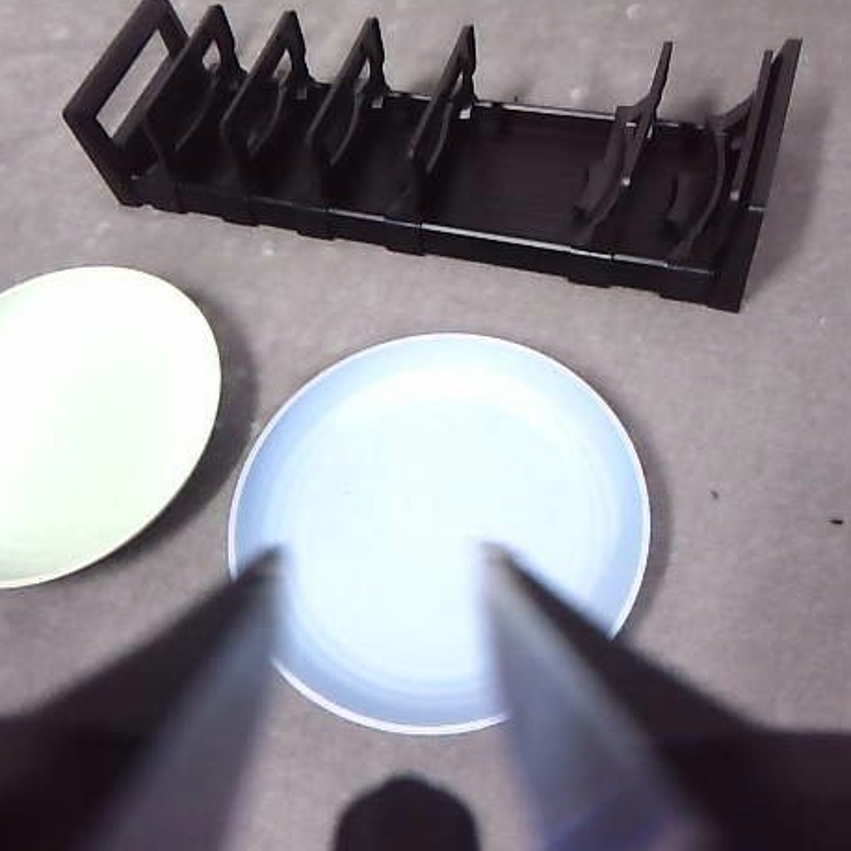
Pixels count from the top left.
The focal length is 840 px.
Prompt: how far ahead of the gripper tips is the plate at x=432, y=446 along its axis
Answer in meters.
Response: ~0.297 m

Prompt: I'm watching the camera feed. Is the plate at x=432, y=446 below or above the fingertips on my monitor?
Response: above

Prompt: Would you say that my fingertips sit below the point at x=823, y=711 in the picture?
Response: no

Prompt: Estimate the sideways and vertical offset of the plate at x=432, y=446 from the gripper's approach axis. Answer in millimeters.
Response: 19 mm to the right / 109 mm down

